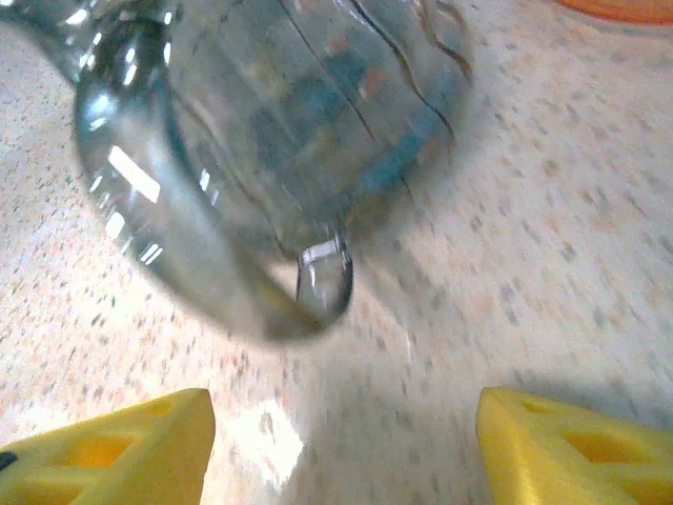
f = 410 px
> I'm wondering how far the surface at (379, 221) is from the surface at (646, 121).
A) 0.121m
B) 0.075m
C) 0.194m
B) 0.075m
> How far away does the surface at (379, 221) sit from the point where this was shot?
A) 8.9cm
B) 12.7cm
B) 12.7cm
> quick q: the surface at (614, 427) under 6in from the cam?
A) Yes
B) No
A) Yes
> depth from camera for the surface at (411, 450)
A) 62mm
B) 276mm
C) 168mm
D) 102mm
D) 102mm
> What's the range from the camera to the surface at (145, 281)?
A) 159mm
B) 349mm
A) 159mm
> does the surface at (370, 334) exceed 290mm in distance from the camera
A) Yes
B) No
B) No
